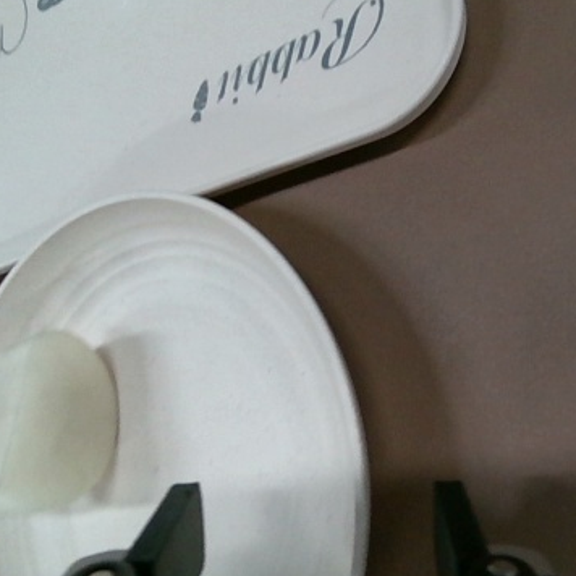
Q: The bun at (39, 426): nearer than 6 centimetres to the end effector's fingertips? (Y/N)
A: N
